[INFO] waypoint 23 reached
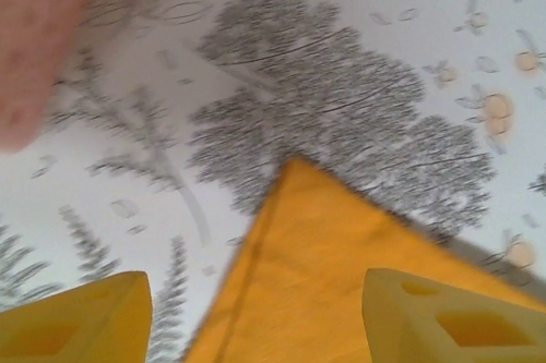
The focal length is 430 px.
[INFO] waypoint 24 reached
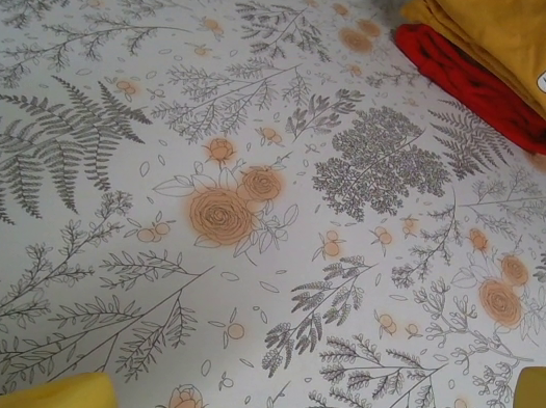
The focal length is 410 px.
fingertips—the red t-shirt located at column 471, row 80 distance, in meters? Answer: 0.434 meters
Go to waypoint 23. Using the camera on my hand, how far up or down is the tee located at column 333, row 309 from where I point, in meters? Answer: 0.056 meters down
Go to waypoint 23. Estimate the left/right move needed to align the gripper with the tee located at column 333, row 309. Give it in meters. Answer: 0.029 meters right
